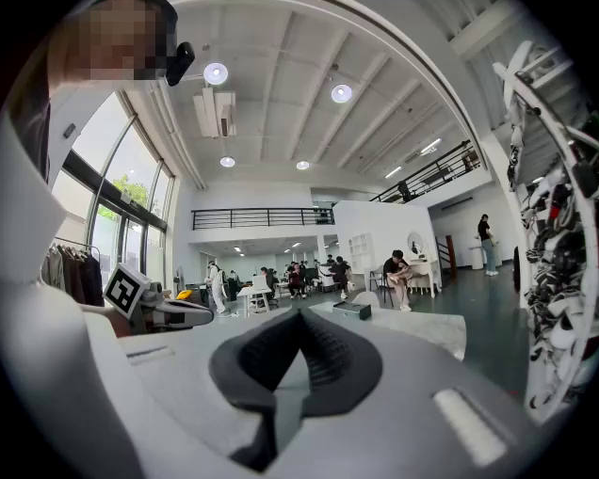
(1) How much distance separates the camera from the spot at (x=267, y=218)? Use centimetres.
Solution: It's roughly 575.3 cm from the lens.
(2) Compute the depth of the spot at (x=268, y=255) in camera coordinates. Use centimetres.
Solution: The camera is 737.1 cm from the spot at (x=268, y=255).
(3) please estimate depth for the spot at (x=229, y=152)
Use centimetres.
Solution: Roughly 521.3 cm.
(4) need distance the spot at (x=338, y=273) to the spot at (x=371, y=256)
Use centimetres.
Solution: I get 124.6 cm.
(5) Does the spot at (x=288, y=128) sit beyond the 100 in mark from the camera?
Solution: Yes.
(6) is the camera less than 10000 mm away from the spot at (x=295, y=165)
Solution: Yes.
